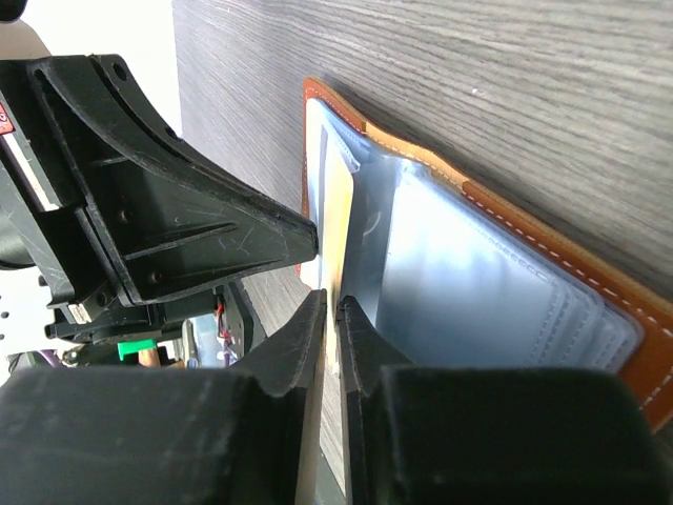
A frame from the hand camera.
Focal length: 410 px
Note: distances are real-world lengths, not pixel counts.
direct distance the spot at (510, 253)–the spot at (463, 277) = 16 millimetres
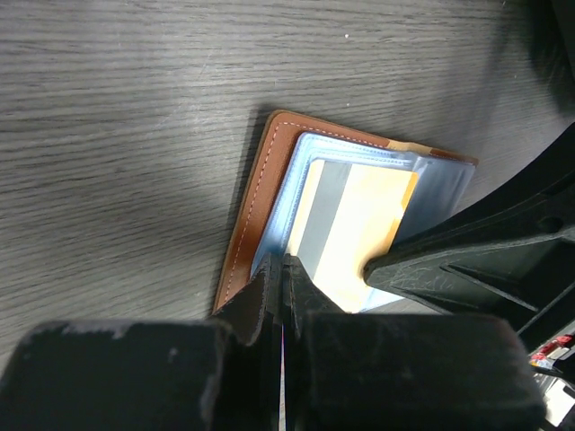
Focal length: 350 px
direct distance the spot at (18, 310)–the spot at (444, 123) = 203 millimetres
